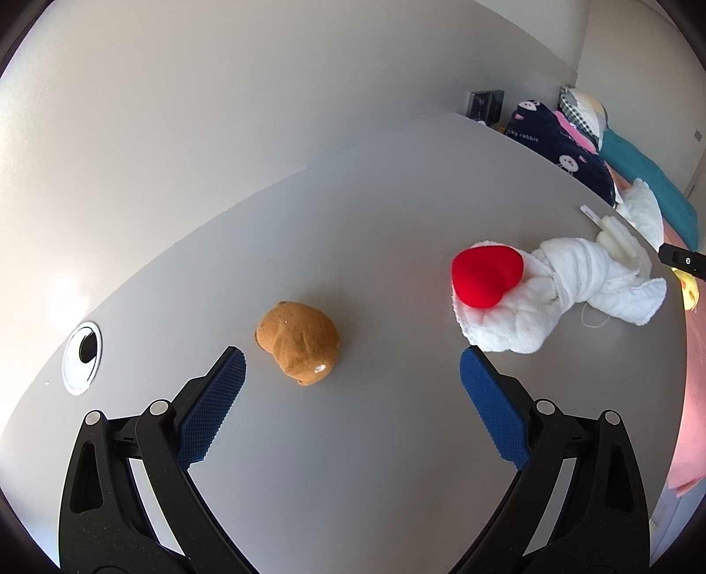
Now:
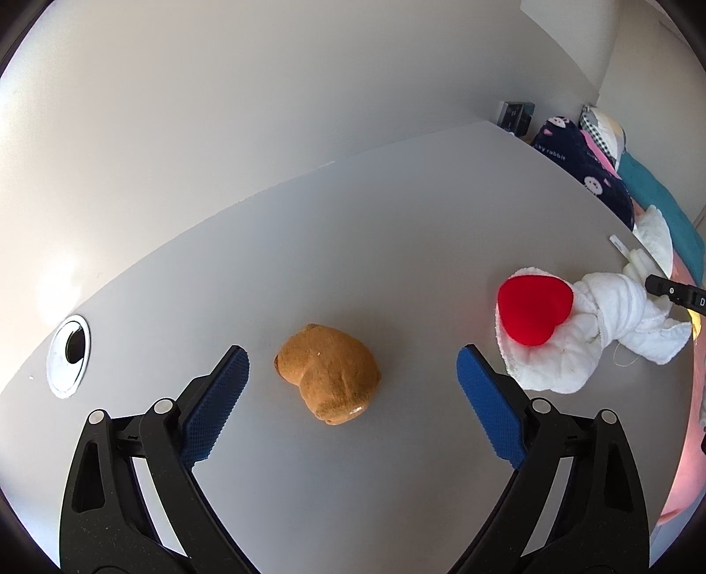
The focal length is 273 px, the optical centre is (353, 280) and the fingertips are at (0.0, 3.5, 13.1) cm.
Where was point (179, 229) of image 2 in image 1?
[177, 237]
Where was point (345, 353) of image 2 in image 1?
[306, 319]
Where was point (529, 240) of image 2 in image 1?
[491, 218]
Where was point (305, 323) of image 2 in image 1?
[277, 301]
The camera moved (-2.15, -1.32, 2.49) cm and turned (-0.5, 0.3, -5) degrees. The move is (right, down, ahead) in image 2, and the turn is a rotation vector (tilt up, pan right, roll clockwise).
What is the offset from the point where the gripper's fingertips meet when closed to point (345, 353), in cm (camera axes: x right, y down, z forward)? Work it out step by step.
Same point in image 1: (306, 319)
Lens distortion: small
Without the rotation = (306, 319) rotated by (0.5, -0.3, 5) degrees = (301, 312)
Shift in x = 301 - 345 = -44 px
Pixels from centre = 301 - 353 = -52 px
Depth = (focal length × move right - pixels from centre × move ahead) / shift = (273 × (-2.15) - (-52) × 2.49) / (-44) = (-586.95 - (-129.48)) / (-44) = -457.47 / (-44) = 10.4 cm
Right of the camera = (x - centre x) × depth / focal length = (345 - 353) × 10.4 / 273 = -0.3 cm
Down from the camera = (y - centre y) × depth / focal length = (353 - 280) × 10.4 / 273 = 2.8 cm
From the fingertips = (right, down, depth) - fingertips = (-0.3, 2.8, 10.4) - (0.0, 3.5, 13.1) = (-0.3, -0.7, -2.7) cm
Between the fingers? maybe
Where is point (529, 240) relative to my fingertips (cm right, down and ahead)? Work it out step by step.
Same point in image 1: (491, 218)
Lens distortion: too large to triangulate
Estimated depth ≈ 19.4 cm
Right of the camera ≈ 14.9 cm
Down from the camera ≈ -3.4 cm
From the fingertips = (right, down, depth) - fingertips = (14.9, -3.4, 19.4) - (0.0, 3.5, 13.1) = (14.9, -6.9, 6.3) cm
Between the fingers? no
